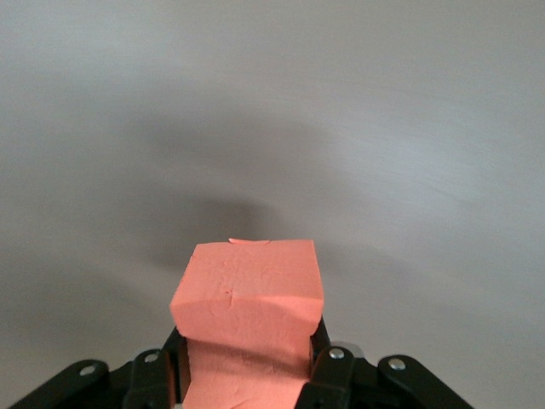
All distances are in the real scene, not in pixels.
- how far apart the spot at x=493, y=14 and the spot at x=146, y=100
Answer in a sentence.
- The spot at x=146, y=100 lies at a distance from the spot at x=493, y=14 of about 9.7 inches.
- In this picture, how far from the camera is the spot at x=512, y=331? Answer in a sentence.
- The spot at x=512, y=331 appears at a camera distance of 9.9 inches.
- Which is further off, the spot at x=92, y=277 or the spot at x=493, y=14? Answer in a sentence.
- Depth comparison of the spot at x=92, y=277 and the spot at x=493, y=14: the farther is the spot at x=92, y=277.
